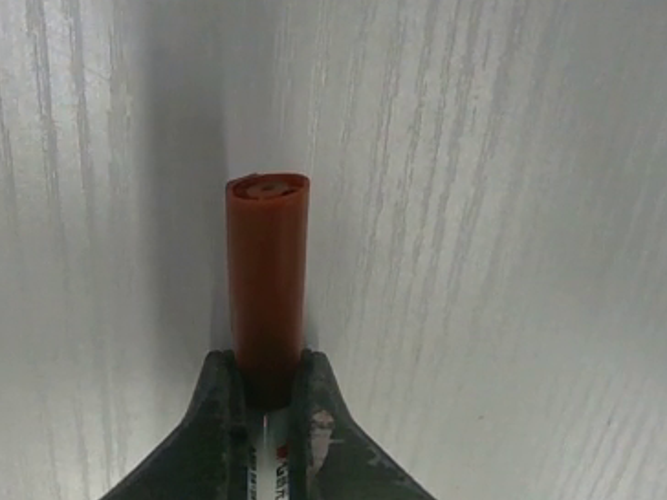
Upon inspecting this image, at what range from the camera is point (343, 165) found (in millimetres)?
129

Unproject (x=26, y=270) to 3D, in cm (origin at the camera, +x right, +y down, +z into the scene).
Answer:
(-5.2, 0.3, 13.1)

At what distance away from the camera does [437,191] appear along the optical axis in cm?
13.4

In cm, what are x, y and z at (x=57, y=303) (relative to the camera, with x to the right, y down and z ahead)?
(-4.8, 0.9, 13.6)

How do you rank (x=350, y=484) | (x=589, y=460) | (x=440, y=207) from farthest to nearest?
(x=589, y=460) > (x=440, y=207) > (x=350, y=484)

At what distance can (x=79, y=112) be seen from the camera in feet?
0.392

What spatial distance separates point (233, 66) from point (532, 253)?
0.202ft

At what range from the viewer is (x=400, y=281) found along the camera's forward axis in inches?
5.57

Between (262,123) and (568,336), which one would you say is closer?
(262,123)

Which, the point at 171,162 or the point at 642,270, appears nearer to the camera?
the point at 171,162

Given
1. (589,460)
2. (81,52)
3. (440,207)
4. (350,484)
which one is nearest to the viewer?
(350,484)

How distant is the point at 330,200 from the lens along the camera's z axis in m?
0.132

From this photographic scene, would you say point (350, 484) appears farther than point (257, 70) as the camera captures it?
No

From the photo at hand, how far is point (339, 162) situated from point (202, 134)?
2.2 cm

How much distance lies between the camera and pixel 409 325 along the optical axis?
147 mm

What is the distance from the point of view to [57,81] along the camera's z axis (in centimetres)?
11.7

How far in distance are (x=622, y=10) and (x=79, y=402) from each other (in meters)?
0.115

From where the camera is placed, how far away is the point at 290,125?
0.408 feet

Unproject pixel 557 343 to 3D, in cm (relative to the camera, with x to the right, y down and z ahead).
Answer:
(4.2, 1.8, 15.3)

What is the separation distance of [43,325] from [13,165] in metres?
0.031

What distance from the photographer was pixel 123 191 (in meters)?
0.127

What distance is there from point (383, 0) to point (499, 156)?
0.032 m

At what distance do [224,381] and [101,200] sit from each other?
0.117ft
